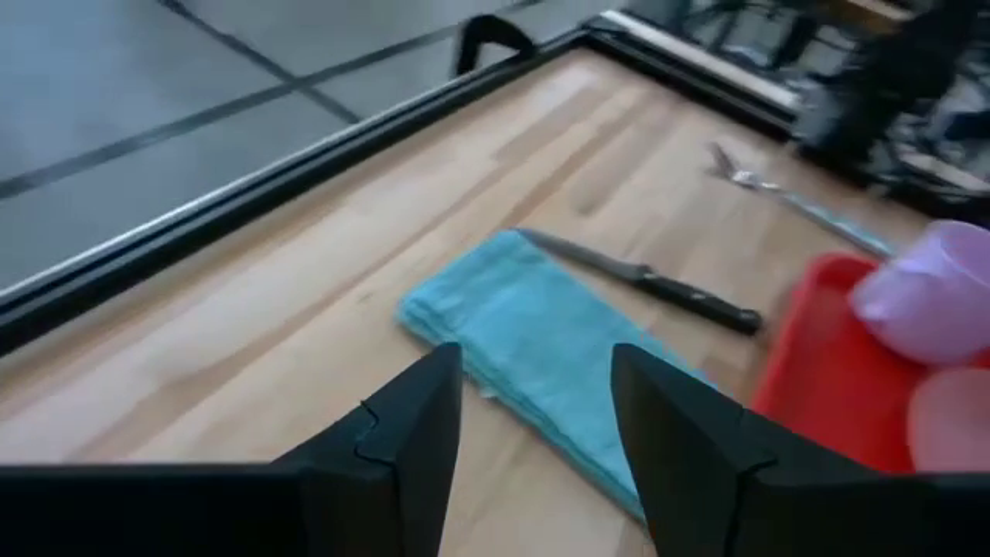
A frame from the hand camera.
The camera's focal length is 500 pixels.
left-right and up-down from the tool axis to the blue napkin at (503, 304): 0.7 centimeters to the left, 7.9 centimeters down.
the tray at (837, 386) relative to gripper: 24.3 centimeters to the right, 14.4 centimeters down, 22.7 centimeters forward.
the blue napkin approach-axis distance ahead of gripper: 22.9 centimeters.
